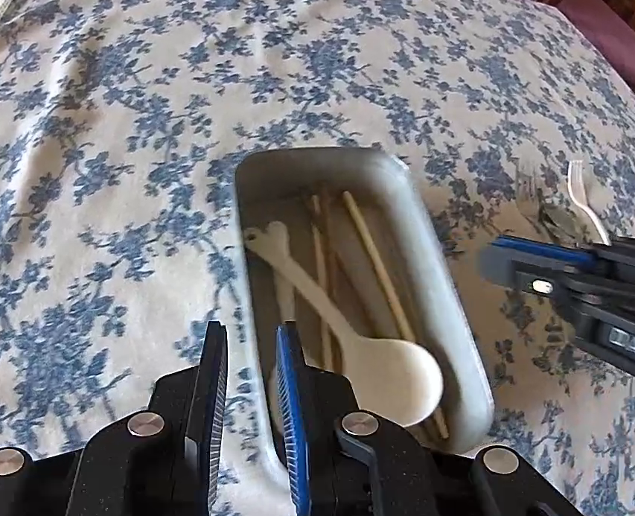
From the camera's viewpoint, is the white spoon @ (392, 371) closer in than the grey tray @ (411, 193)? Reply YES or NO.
YES.
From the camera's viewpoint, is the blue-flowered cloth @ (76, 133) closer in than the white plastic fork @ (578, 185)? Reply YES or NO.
YES.
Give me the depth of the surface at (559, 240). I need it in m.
0.382m.
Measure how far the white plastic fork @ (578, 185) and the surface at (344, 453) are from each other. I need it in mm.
456mm.
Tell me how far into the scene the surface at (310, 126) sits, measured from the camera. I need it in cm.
39.6cm.
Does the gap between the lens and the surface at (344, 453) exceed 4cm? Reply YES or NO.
YES.
